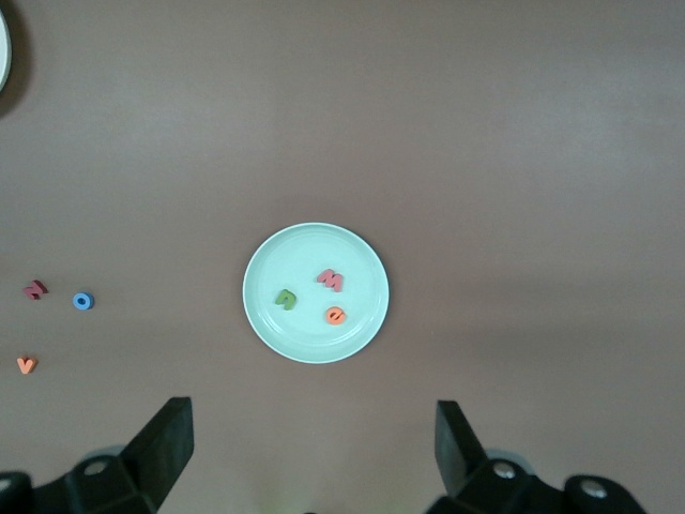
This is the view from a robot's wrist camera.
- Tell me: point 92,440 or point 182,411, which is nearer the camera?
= point 182,411
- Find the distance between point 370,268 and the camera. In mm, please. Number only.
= 566
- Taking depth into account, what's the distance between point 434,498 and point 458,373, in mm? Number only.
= 211
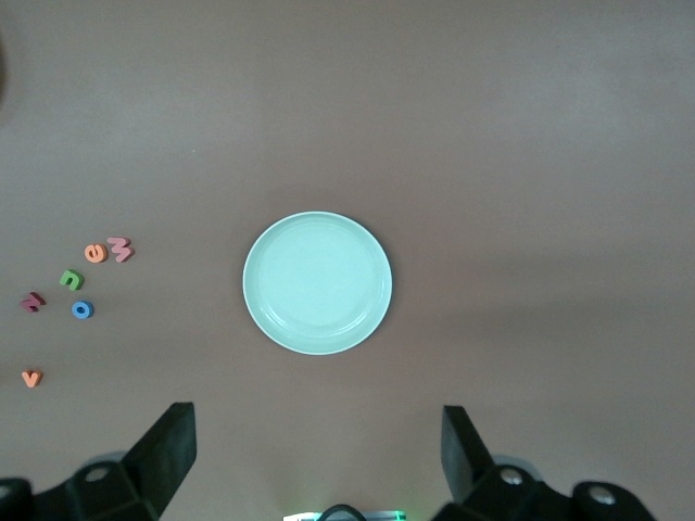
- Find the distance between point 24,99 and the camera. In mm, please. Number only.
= 537
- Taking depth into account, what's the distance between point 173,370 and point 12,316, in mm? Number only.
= 241
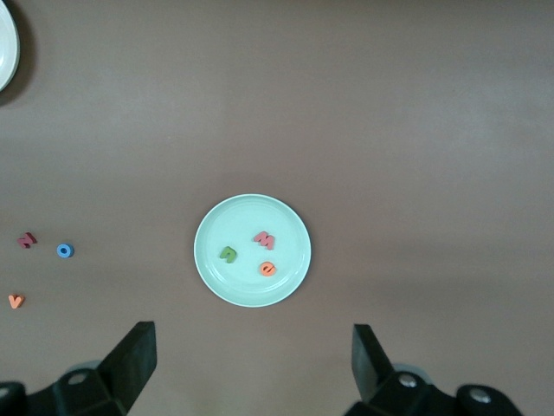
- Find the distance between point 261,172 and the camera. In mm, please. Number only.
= 573
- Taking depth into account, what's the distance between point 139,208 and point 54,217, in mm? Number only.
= 158
